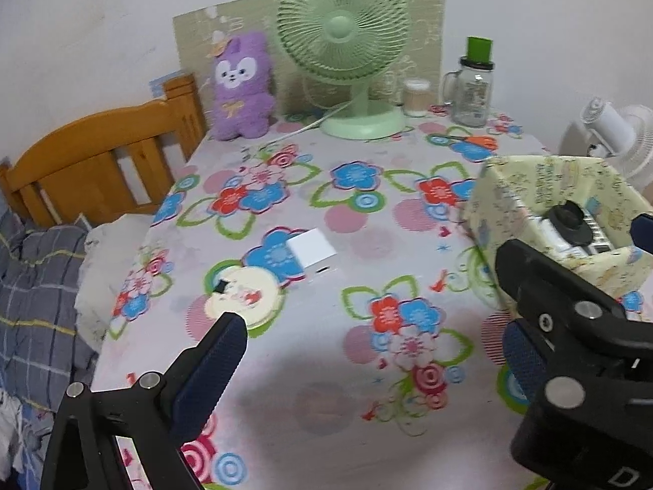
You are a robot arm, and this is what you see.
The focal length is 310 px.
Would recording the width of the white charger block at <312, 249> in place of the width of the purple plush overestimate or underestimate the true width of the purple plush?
Underestimate
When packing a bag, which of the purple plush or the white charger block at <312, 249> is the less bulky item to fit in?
The white charger block
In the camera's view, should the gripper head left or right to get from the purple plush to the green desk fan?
Right
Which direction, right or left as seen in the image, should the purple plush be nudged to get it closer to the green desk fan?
Right
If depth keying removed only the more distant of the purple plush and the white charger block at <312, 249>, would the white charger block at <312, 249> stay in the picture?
Yes
